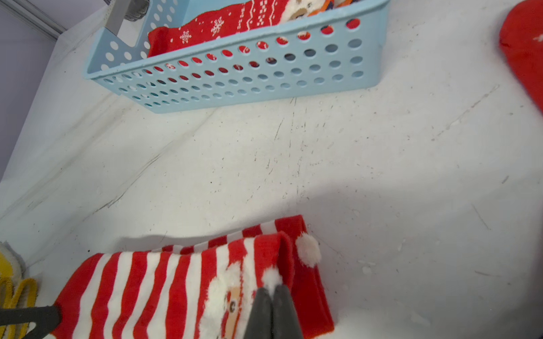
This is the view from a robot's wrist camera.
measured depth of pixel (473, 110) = 6.2 inches
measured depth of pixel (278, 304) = 3.2 inches
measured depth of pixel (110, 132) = 13.3 inches
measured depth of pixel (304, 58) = 6.6 inches
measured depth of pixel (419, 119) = 6.7 inches
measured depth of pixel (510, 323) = 4.7 inches
